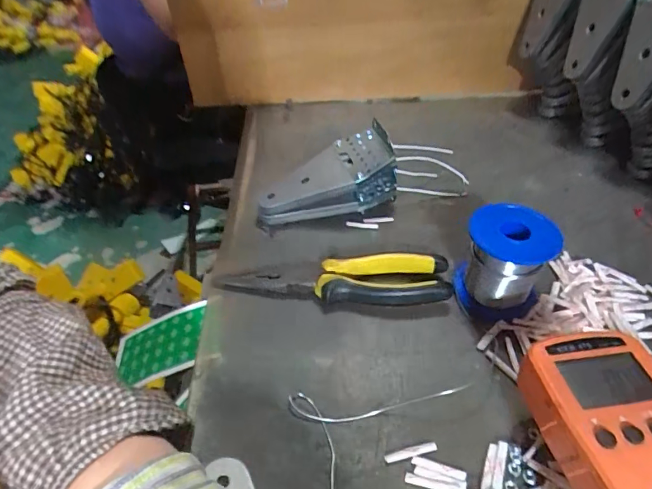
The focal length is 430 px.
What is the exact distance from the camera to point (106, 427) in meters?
0.204

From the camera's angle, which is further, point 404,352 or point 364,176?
point 364,176

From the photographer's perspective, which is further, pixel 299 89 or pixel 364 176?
pixel 299 89

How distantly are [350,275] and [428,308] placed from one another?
0.066 m

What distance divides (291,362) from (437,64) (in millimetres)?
462

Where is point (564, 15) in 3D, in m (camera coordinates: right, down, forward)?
(0.255, -0.245, 0.458)

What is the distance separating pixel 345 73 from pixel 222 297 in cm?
39.8

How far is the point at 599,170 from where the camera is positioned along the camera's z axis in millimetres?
454

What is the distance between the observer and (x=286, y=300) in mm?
341

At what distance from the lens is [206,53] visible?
0.576m

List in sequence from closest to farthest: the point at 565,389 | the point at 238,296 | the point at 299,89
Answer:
the point at 565,389 → the point at 238,296 → the point at 299,89

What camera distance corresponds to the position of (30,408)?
0.685 feet

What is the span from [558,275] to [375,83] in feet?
1.278

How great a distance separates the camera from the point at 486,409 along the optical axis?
276mm

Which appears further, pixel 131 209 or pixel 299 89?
pixel 131 209

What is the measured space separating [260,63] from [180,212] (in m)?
1.433

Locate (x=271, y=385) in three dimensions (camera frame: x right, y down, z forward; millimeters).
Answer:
(-37, 95, 290)

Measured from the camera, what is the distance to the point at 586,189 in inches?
17.01

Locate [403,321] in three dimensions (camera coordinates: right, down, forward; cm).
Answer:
(5.9, 5.9, 32.8)

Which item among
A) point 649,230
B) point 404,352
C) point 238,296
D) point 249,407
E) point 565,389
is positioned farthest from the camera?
point 649,230

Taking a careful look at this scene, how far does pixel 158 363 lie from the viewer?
0.326 meters

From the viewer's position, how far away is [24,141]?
6.539 feet

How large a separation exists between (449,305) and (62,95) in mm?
2298
